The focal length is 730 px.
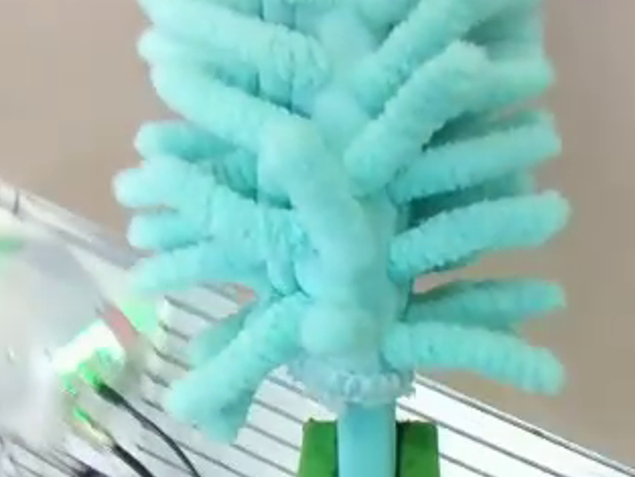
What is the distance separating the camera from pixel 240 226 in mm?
104

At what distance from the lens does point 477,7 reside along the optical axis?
93mm

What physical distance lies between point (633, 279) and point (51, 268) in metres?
0.527

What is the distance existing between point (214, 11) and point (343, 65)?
0.068ft

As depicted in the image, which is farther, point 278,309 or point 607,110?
point 607,110

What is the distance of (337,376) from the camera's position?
10.5 centimetres

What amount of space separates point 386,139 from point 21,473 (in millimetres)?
856

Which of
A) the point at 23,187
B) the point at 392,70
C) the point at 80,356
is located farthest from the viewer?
the point at 80,356

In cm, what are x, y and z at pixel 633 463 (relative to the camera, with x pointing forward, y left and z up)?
(43.1, -20.6, -14.5)

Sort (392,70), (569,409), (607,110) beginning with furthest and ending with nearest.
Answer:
(569,409) → (607,110) → (392,70)

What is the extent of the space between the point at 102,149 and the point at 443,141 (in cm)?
43.6

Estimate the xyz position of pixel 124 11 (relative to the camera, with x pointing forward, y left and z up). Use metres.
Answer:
(0.467, 0.130, 0.154)

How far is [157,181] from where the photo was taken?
11.3cm

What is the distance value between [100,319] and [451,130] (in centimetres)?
64.1

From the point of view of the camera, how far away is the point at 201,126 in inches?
4.21

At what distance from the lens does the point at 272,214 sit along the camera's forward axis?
0.337 ft

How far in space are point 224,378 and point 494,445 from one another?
1.805 feet

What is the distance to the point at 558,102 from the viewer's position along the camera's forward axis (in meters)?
0.395

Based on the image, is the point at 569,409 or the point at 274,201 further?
the point at 569,409

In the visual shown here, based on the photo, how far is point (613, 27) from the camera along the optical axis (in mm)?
374

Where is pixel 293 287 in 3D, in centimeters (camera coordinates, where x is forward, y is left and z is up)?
(10.4, 0.3, -0.7)

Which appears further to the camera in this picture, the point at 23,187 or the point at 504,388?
the point at 23,187

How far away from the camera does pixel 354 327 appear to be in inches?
3.92
